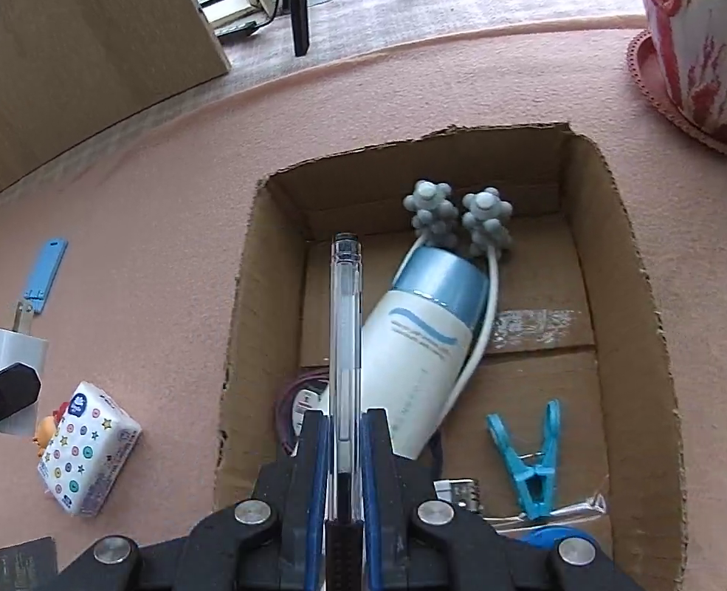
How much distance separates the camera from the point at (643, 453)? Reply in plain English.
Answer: Approximately 146 mm.
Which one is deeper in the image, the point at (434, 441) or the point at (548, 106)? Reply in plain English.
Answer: The more distant is the point at (548, 106).
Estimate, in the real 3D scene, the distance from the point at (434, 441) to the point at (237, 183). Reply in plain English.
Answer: 232 mm
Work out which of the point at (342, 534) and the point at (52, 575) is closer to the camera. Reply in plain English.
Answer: The point at (342, 534) sits closer.
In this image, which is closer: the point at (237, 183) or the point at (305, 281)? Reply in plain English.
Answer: That's the point at (305, 281).
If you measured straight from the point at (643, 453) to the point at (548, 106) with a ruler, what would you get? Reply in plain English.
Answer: Just about 235 mm.
